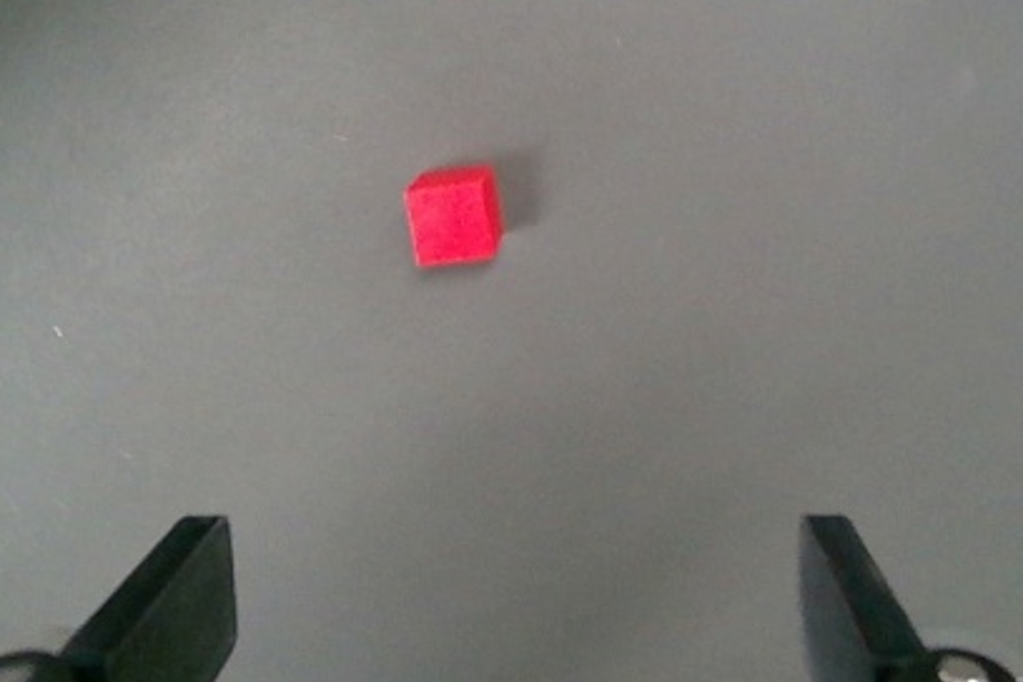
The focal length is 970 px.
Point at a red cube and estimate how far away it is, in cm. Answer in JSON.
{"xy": [457, 224], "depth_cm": 43.6}
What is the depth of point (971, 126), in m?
0.46
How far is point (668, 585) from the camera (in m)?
0.50
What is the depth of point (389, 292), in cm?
47.4
